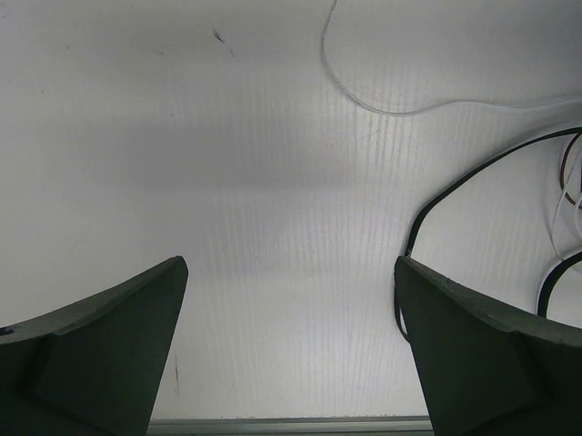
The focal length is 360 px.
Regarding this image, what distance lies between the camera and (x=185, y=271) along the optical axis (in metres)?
0.154

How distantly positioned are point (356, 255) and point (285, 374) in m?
0.108

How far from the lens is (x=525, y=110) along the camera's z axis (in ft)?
0.677

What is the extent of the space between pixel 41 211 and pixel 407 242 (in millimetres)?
238

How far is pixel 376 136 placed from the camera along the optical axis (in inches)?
8.40

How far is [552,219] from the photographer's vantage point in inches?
8.94

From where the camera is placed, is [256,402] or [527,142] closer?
[527,142]

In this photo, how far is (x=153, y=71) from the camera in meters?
0.203

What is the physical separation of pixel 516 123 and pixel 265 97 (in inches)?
6.01

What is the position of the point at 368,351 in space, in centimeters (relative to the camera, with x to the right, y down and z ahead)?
(6.6, 9.1, 26.3)

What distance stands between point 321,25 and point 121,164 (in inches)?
5.65

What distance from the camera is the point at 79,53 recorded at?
0.658 ft

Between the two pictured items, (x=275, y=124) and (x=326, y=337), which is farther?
(x=326, y=337)

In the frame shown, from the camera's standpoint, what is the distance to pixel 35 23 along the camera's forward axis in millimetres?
197

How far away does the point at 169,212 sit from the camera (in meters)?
0.229

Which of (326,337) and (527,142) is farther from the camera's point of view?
(326,337)

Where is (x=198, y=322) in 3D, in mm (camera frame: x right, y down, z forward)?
(-58, 66, 255)
